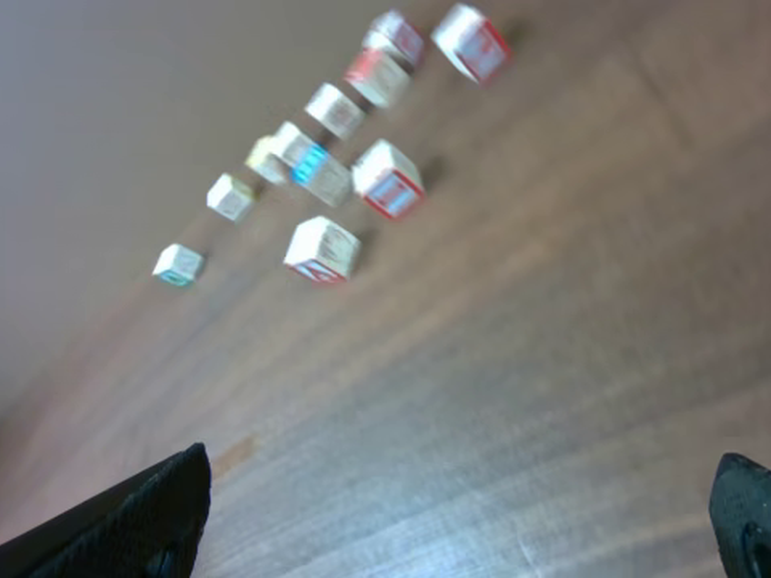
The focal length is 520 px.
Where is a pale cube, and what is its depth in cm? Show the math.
Location: (179, 265)
Opposite edges: (159, 256), (197, 275)
Size in pixels = sqrt((197 - 159)^2 + (275 - 256)^2) = 42 px
True size: about 4.1 cm
Distance = focal length * true size / size in pixels = 520 * 4.1 / 42 = 50.8 cm
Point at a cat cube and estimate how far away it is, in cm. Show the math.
Location: (386, 175)
Opposite edges: (362, 156), (412, 206)
Size in pixels = sqrt((412 - 362)^2 + (206 - 156)^2) = 71 px
True size: about 4.6 cm
Distance = focal length * true size / size in pixels = 520 * 4.6 / 71 = 33.7 cm
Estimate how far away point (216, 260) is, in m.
0.507
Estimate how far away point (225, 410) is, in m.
0.356
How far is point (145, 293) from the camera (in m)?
0.612
